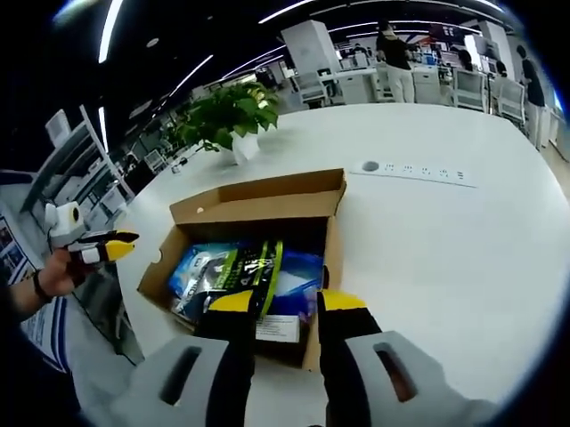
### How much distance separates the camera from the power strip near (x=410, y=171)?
About 12.7 in

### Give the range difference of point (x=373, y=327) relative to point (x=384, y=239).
About -7.2 in

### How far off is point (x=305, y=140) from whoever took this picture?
About 24.1 in

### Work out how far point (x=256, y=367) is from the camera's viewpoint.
About 6.7 in

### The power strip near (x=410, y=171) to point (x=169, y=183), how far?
About 43.2 in

